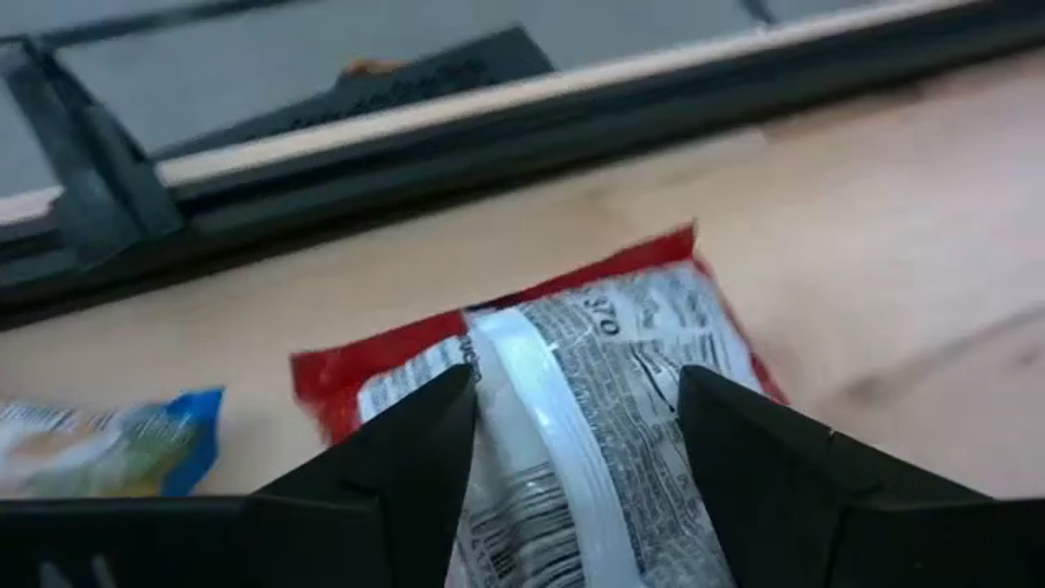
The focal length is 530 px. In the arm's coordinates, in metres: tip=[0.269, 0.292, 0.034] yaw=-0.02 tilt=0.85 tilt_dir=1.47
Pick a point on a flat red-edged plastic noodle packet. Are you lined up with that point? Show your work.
Flat red-edged plastic noodle packet: at (564, 400)
Going straight down, the gripper lands at: (576, 391)
Offset right in the picture ≈ -0.003 m
Offset up in the picture ≈ -0.003 m
Picture right, in the arm's axes = (cos(yaw), sin(yaw)) = (cos(-0.02), sin(-0.02)) = (1.000, -0.020)
Picture up, in the arm's axes = (-sin(yaw), cos(yaw)) = (0.020, 1.000)
Move = offset right × picture right + offset up × picture up = -0.003 × (1.000, -0.020) + (-0.003) × (0.020, 1.000) = (-0.003, -0.003) m
Goal = tip + move = (0.269, 0.292) + (-0.003, -0.003) = (0.266, 0.289) m
Distance to move = √((-0.003)² + (-0.003)²) = 0.004 m
Lined up (within 0.02 m)? 0.004 < 0.02, so yes
